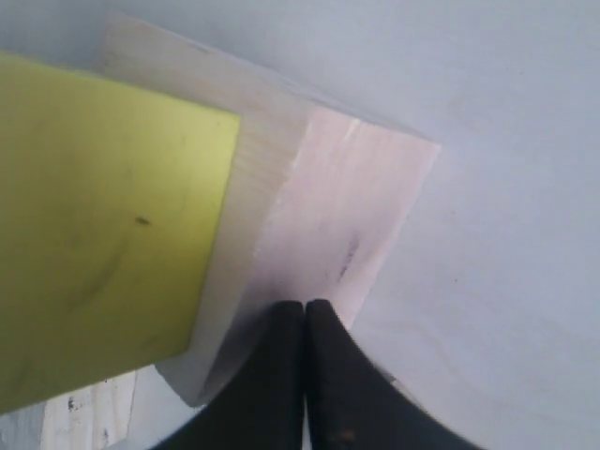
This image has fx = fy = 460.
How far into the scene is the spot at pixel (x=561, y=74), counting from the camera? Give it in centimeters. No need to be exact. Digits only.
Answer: 14
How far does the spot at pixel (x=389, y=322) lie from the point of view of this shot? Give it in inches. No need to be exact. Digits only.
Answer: 7
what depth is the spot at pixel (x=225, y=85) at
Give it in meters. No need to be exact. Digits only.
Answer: 0.10
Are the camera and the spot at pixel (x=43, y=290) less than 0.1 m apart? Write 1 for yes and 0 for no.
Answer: 1
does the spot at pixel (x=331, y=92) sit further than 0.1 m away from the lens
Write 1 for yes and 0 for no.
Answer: 1
